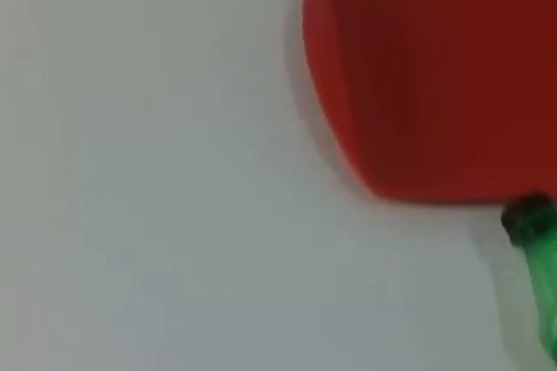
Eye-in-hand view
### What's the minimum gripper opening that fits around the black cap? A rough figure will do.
About 3 centimetres

